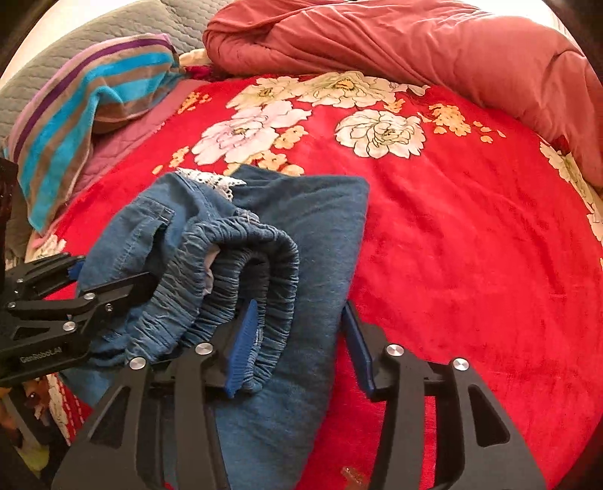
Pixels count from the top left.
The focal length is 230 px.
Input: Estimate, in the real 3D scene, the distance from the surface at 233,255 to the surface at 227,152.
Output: 7.8 in
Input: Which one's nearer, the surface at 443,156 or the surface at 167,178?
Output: the surface at 167,178
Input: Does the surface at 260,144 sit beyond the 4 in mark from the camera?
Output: yes
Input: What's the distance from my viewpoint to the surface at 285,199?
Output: 6.3 in
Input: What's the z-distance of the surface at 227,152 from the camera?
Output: 9.9 in
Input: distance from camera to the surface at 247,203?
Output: 6.3 in
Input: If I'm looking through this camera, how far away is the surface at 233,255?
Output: 4.1 in
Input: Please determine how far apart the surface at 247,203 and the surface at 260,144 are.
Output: 4.8 in
